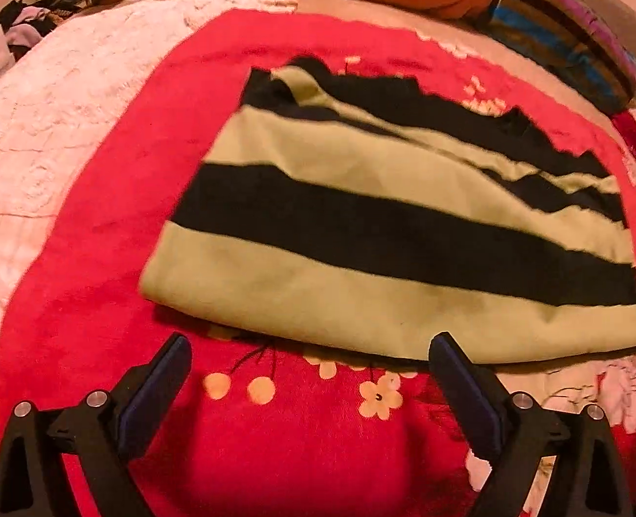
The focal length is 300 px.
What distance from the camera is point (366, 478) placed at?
0.374ft

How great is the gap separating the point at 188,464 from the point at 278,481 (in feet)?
0.13

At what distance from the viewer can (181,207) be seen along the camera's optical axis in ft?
0.45

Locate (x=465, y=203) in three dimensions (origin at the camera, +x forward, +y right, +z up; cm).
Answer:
(15.3, 8.3, 3.1)

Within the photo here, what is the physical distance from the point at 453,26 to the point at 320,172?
0.75 meters

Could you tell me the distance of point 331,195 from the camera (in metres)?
0.15

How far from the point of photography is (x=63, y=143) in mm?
194

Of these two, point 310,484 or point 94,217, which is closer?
point 310,484

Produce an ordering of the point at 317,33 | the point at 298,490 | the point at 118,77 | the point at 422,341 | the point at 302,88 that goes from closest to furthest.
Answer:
the point at 298,490
the point at 422,341
the point at 302,88
the point at 118,77
the point at 317,33

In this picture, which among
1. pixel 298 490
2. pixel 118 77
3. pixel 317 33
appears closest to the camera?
pixel 298 490

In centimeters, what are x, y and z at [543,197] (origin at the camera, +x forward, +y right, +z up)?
(18.8, 18.0, 4.8)

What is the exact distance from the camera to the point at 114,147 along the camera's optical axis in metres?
0.19

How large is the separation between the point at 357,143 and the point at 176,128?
146mm

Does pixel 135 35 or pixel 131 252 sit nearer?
pixel 131 252

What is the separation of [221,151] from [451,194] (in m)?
0.13

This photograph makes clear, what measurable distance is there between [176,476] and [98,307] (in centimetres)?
9.5

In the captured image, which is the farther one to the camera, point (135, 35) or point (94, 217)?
point (135, 35)

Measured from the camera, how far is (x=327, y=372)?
139 millimetres

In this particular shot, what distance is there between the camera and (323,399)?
0.13 metres

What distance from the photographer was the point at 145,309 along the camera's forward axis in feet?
0.44

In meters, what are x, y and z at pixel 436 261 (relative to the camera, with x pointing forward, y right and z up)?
(0.149, 0.062, -0.001)

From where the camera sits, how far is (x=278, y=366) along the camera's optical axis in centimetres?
13.5

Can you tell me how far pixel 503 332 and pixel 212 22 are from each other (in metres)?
0.47
